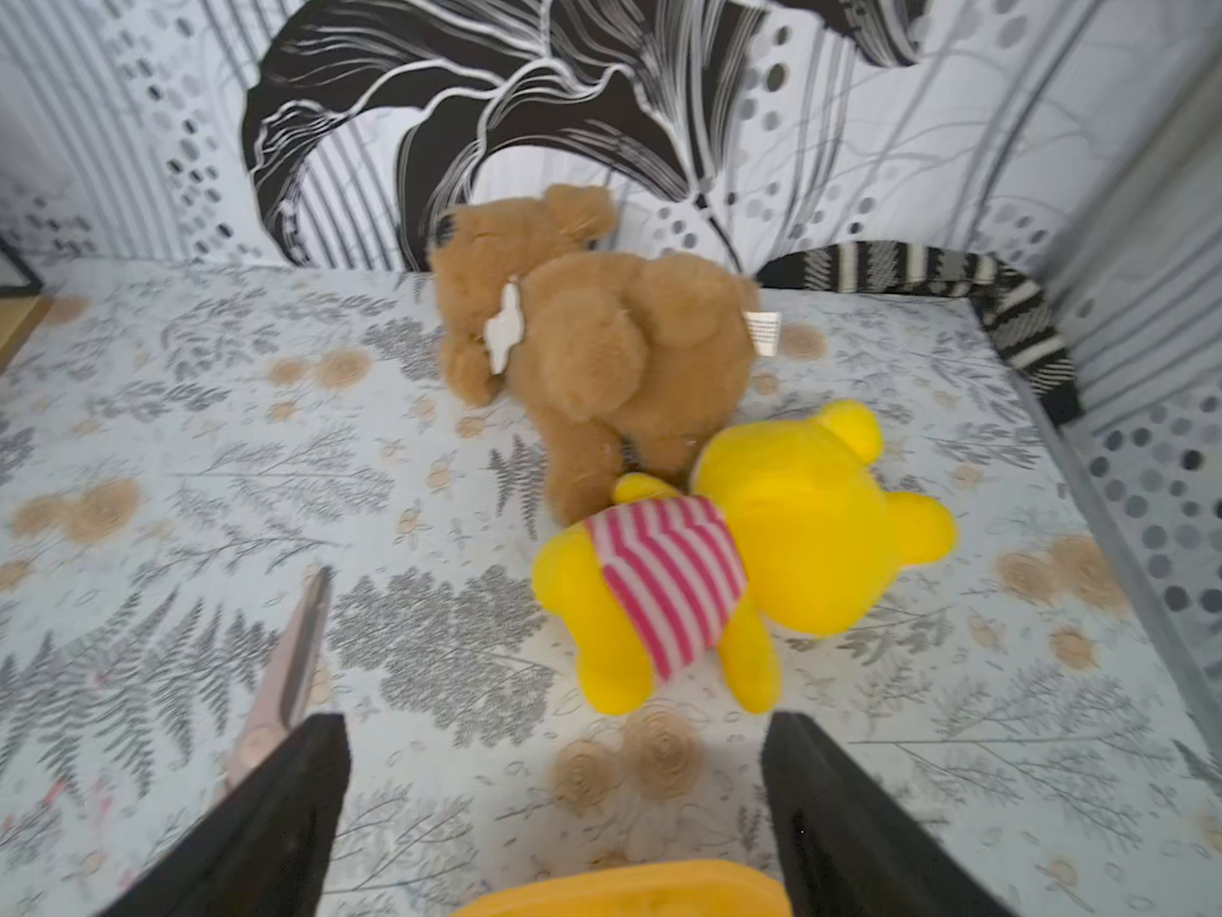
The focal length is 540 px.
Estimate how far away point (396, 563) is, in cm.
32.4
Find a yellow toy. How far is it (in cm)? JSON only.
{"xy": [662, 579], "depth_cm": 23.3}
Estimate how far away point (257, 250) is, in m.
0.504
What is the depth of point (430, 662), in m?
0.291
